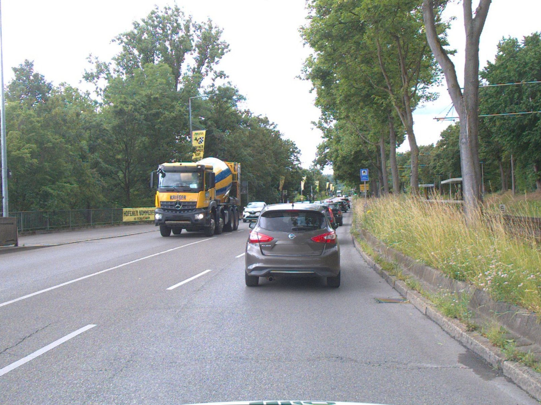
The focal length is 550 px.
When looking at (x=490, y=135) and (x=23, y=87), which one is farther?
(x=490, y=135)

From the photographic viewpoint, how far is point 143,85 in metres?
50.8

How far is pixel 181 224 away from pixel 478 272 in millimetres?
18153

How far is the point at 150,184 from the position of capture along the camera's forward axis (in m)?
52.2

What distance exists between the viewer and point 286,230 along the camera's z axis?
31.3 ft

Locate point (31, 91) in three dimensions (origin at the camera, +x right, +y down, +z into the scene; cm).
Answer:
(-1560, -692, 3548)

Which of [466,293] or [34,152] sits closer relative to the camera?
[466,293]

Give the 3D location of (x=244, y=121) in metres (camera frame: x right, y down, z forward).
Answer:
(-3.25, -9.84, 69.50)

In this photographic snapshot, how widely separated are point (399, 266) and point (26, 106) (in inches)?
1074

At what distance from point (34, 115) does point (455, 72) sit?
85.5 feet

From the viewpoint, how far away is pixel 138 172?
43.0 meters

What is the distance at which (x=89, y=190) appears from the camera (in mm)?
35541

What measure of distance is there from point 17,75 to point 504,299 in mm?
35975

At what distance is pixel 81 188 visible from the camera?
3629 cm

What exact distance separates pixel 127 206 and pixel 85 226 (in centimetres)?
1035

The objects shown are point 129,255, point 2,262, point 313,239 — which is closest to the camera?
point 313,239

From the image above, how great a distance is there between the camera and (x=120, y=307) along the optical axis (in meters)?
7.96

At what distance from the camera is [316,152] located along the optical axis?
227ft

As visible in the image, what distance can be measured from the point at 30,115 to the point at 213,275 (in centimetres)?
2415

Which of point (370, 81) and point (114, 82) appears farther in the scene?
point (114, 82)

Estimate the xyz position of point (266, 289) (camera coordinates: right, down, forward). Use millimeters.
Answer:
(-63, 1496, 9812)

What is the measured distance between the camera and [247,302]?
8548 millimetres

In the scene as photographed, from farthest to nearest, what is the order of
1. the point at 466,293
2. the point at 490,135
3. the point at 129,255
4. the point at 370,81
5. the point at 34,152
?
1. the point at 490,135
2. the point at 34,152
3. the point at 370,81
4. the point at 129,255
5. the point at 466,293
